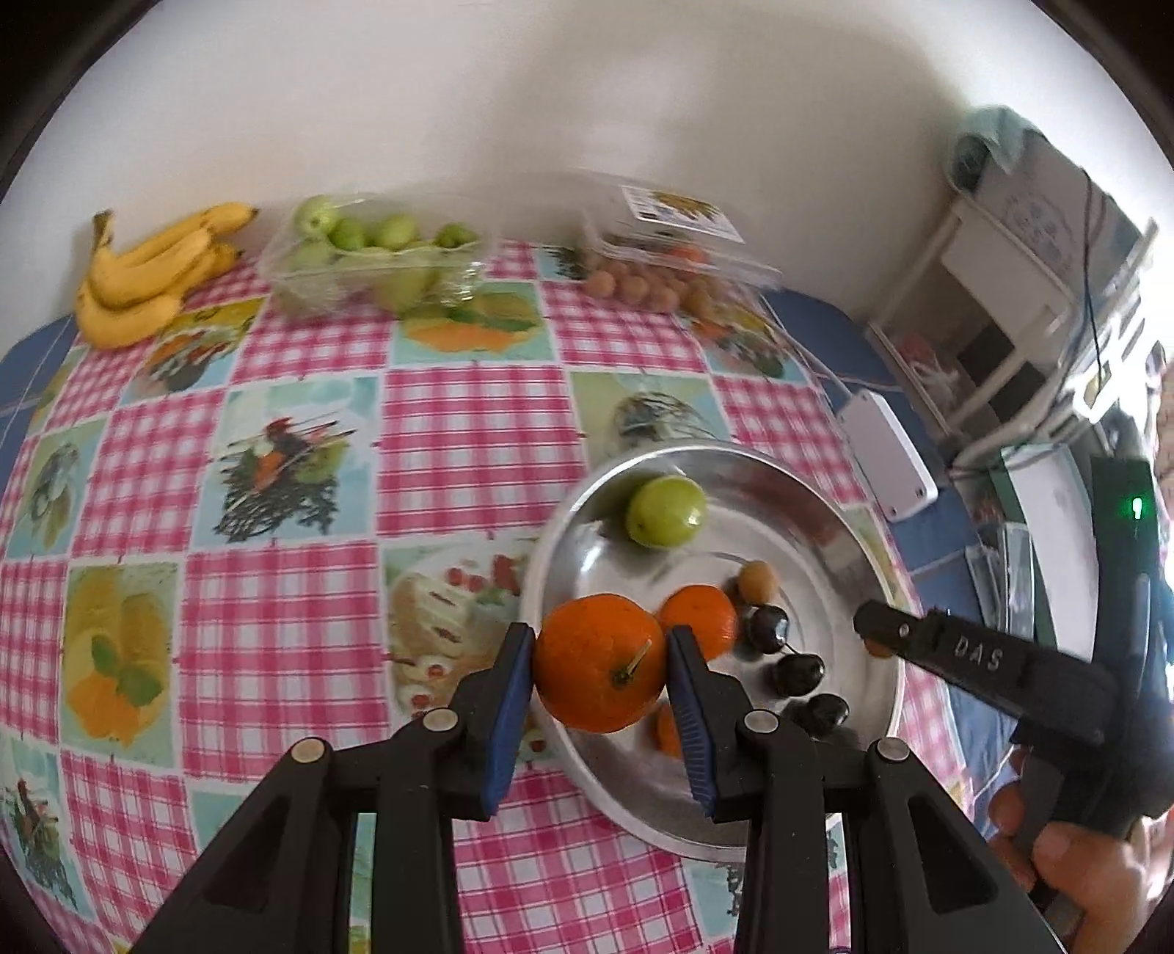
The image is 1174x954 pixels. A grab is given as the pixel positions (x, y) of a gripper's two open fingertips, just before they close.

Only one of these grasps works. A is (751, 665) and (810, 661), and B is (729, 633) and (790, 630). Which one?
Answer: B

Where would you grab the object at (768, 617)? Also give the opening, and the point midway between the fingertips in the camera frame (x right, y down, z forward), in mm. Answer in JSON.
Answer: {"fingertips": [[710, 618], [795, 605]], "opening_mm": 64, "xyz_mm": [95, 56, 251]}

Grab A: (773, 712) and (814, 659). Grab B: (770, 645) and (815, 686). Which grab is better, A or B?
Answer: A

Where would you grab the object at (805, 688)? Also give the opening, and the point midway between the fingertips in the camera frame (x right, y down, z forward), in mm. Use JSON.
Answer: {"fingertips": [[774, 716], [803, 643]], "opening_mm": 52, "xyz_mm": [114, 95, 234]}

